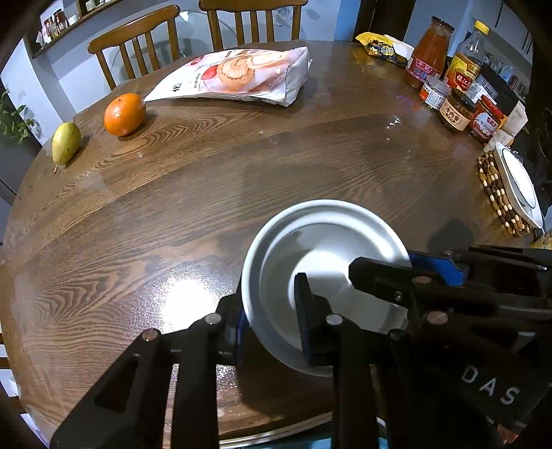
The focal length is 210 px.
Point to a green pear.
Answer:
[66, 142]

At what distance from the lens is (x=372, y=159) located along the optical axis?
0.202 meters

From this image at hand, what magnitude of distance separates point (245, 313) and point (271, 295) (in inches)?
0.91

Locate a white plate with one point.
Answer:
(518, 183)

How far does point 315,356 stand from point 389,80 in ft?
1.502

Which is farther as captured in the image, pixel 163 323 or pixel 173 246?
pixel 173 246

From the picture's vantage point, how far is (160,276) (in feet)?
0.477

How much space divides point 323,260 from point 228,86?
0.689 ft

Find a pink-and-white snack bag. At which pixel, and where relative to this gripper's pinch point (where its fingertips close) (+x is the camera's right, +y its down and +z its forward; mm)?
(242,78), offset (-39, -198, 60)

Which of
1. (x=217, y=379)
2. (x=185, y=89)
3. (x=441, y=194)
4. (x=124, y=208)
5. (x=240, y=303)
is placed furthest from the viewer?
(x=185, y=89)

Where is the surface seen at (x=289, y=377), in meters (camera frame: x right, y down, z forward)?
(0.009, 0.106, 0.120)

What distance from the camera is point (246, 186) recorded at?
0.181 m

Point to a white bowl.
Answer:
(324, 263)

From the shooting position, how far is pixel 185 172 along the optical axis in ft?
0.610

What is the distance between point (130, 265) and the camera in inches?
5.78

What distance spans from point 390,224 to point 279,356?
0.492 ft

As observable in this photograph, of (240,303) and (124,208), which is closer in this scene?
(240,303)

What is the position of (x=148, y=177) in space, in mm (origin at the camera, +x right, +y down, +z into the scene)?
(-131, -49, 184)

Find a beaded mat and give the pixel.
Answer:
(497, 197)

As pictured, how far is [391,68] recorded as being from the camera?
0.341 m

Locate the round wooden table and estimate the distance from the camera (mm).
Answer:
[214,193], 177 mm

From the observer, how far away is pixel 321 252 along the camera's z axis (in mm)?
134

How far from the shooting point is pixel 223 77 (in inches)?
7.72
